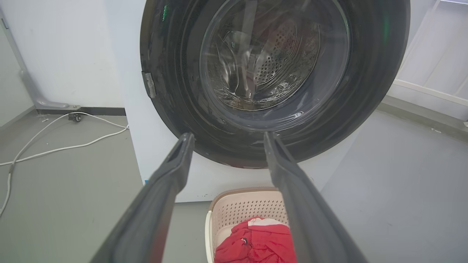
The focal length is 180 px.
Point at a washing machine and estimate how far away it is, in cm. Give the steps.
Pixel: (241, 68)
Edge pixels: (125, 100), (380, 100)
Size in pixels = 380 - 125 = 255 px
True size ≈ 56.0 cm
Distance = focal length · true size / size in pixels = 180 · 56.0 / 255 = 39.5 cm
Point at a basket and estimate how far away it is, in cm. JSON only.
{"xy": [241, 204], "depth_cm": 54.4}
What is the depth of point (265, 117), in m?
0.47
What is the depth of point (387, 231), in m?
0.61
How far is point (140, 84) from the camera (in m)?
0.36
